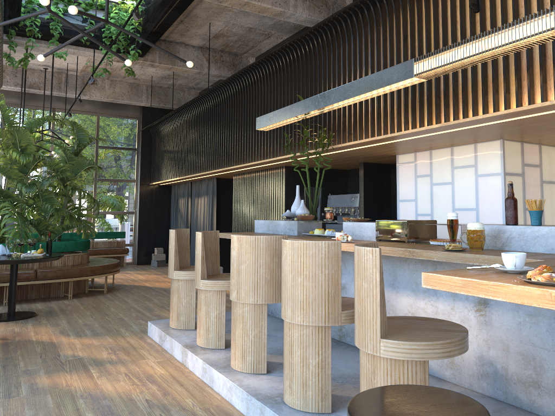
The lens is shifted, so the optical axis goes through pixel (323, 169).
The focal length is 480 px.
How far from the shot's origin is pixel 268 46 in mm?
9130

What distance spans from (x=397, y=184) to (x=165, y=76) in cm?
716

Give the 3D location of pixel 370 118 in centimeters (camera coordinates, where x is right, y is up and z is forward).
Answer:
(50, 53, 503)

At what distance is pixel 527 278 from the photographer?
1.59m

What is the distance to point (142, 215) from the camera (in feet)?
40.0

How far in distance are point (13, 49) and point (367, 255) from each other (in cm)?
718

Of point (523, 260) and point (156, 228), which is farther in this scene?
point (156, 228)

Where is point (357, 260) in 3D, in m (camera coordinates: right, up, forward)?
(0.17, -0.44, 2.32)

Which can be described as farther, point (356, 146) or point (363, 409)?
point (356, 146)

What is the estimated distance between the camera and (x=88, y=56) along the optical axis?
27.1 ft

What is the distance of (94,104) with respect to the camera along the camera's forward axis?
11.9m

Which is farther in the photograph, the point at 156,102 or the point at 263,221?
the point at 156,102

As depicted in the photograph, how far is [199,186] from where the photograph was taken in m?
10.8

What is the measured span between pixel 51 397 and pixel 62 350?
1278 millimetres

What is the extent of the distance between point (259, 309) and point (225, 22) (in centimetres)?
583

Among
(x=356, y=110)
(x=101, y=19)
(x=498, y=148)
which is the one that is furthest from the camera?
(x=356, y=110)

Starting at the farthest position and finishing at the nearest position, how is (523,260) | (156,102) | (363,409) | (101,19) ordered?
(156,102)
(101,19)
(523,260)
(363,409)

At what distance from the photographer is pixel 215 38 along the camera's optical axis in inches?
343

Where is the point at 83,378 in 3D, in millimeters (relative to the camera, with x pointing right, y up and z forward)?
(-1861, -1625, 3733)

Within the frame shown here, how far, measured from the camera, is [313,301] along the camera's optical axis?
2.75 m

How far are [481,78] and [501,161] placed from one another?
1.25 metres

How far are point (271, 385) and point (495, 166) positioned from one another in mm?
3110

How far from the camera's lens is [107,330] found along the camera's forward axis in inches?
209
